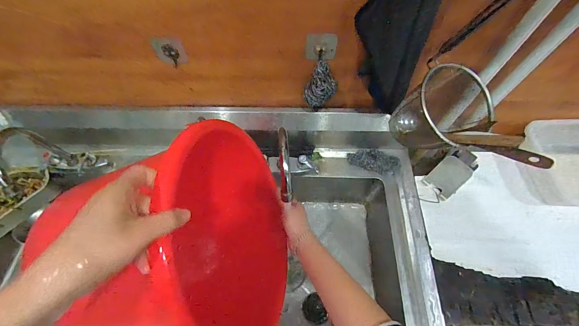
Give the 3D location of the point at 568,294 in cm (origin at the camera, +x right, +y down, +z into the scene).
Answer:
(55.5, 26.2, 53.5)

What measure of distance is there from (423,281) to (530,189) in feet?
1.170

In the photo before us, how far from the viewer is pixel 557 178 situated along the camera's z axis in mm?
667

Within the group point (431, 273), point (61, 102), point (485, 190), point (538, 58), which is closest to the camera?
point (538, 58)

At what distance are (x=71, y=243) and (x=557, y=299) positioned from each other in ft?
2.622

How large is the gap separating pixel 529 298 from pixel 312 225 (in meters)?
0.491

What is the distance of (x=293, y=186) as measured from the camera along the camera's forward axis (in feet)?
2.708

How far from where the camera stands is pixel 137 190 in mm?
245

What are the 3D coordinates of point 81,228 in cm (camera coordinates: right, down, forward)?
(-15.7, 4.9, 20.3)

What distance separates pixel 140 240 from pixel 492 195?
712 mm

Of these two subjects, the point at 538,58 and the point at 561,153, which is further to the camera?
the point at 561,153

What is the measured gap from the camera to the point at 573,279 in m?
0.544

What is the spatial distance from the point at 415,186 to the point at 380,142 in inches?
10.49

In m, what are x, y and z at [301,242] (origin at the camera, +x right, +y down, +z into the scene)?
(0.021, 0.139, 0.473)

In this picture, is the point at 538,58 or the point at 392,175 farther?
the point at 392,175

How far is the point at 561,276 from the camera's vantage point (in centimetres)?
54.4

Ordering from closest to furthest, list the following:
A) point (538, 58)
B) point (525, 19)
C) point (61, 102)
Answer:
point (525, 19) < point (538, 58) < point (61, 102)

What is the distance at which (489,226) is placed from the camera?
60.6 centimetres

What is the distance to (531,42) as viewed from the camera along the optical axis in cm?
44.6

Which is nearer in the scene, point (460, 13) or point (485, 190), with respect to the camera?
point (460, 13)

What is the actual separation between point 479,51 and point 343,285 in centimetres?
46.1

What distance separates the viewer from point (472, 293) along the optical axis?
21.71 inches

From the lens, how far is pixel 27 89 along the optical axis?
63.7cm
